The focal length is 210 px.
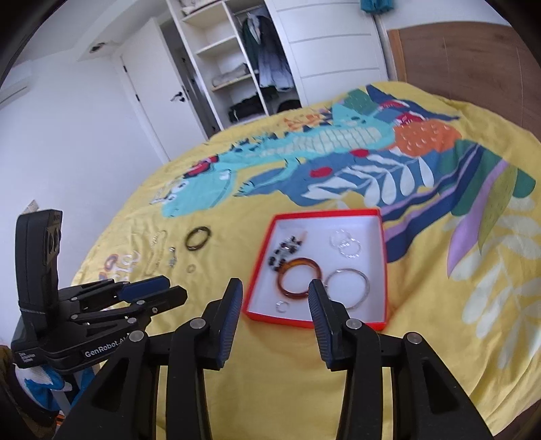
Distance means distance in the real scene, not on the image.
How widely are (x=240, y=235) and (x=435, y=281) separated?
0.388 meters

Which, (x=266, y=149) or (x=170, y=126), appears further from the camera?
(x=170, y=126)

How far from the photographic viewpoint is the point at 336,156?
56.3cm

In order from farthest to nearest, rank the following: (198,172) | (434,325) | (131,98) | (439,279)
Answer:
(131,98) > (198,172) > (439,279) > (434,325)

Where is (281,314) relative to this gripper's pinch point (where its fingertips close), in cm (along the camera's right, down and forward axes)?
(0.8, 9.1, 17.4)

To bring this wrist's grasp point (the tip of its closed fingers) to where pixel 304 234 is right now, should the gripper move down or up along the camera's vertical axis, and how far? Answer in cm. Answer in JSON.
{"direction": "up", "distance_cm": 3.0}

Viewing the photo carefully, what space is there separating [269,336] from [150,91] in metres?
2.469

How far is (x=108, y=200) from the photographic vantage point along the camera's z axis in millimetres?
1492

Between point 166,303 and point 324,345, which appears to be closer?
point 324,345

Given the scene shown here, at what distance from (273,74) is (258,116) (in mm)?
397

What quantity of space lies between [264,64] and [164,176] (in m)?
1.103

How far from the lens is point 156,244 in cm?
55.9

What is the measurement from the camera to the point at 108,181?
1.502m

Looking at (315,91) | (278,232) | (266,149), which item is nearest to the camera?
(278,232)

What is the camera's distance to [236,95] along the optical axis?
167.2 cm

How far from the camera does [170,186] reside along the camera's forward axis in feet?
2.858

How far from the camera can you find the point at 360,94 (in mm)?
817

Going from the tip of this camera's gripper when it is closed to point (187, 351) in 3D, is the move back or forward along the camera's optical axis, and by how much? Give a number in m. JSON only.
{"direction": "back", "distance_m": 0.069}

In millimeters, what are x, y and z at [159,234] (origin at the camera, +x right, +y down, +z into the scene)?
(-369, 11, 591)

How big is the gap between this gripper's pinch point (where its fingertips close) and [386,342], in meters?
0.076

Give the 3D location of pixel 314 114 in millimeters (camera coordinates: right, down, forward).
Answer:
(201, -599, 944)

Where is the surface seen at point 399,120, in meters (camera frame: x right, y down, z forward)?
(0.432, -0.382, 0.554)

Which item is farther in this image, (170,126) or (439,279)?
(170,126)

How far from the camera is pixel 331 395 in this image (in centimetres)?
18.5

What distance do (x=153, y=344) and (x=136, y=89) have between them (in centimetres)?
277.2

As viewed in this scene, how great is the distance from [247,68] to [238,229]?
5.017 ft

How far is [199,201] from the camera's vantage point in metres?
0.643
